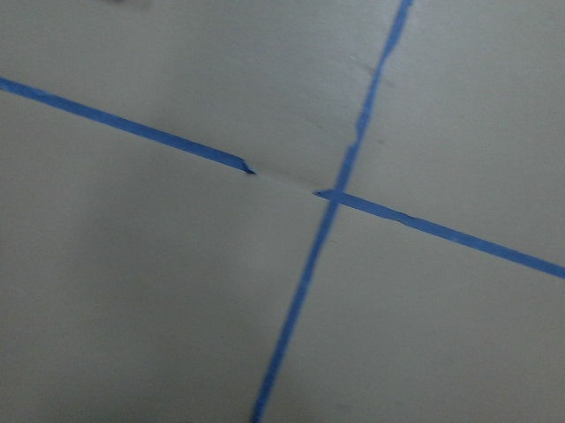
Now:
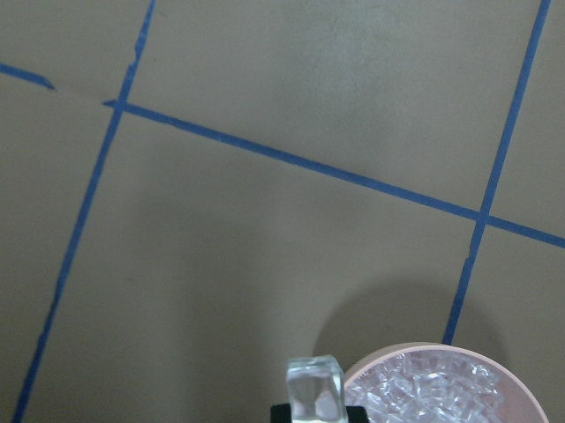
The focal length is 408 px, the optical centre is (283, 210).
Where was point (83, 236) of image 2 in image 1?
[288, 357]
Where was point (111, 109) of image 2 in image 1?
[325, 201]
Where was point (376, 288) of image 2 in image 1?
out of view
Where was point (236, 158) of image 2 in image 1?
[474, 266]
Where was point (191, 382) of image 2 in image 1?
out of view
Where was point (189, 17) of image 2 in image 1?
[423, 89]
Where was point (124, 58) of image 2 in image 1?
[342, 137]
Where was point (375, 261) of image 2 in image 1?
out of view
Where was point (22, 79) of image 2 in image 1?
[214, 158]
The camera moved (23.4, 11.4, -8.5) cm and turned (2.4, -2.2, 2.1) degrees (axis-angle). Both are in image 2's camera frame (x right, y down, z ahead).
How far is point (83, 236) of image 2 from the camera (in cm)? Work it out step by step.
Same point in image 1: (288, 357)
Lens distortion: small
With the camera's turn undone = (288, 357) rotated by (-2.4, 2.2, -2.1) degrees = (310, 376)
Shift in x = 310 - 83 = 227 px
Pixels from centre = 310 - 283 = 27 px
Depth = (focal length * move right - pixels from centre * move ahead) / shift = (408 * 23.4 - 27 * (-8.5)) / 227 = (9547.2 - (-229.5)) / 227 = 9776.7 / 227 = 43.1 cm
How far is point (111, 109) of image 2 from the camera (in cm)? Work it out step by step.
Same point in image 1: (325, 201)
Lens distortion: small
With the camera's turn undone = (325, 201) rotated by (-2.4, 2.2, -2.1) degrees = (341, 216)
Shift in x = 341 - 111 = 230 px
Pixels from centre = 341 - 283 = 58 px
Depth = (focal length * move right - pixels from centre * move ahead) / shift = (408 * 23.4 - 58 * (-8.5)) / 230 = (9547.2 - (-493)) / 230 = 10040.2 / 230 = 43.7 cm
